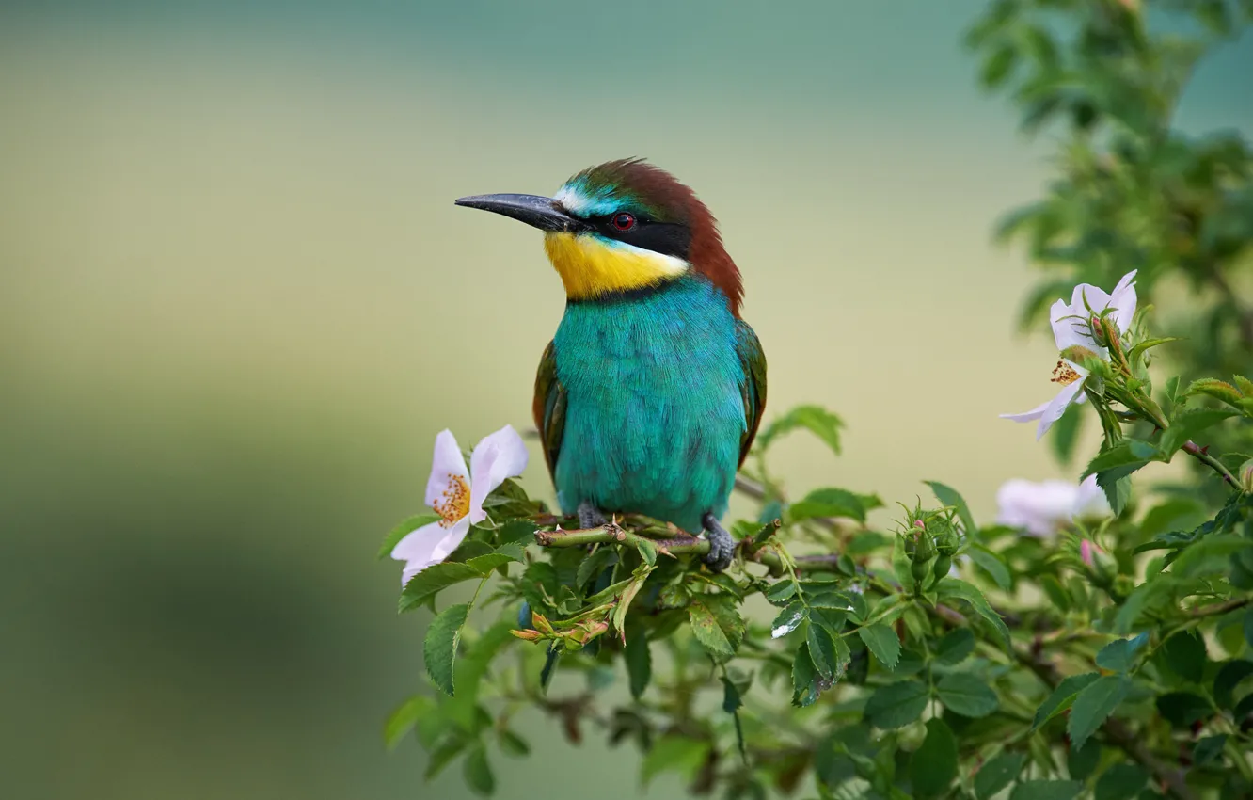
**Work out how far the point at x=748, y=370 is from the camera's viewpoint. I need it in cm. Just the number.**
51.6

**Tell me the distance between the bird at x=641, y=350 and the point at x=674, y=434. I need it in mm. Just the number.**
25

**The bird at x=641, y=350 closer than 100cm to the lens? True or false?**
True

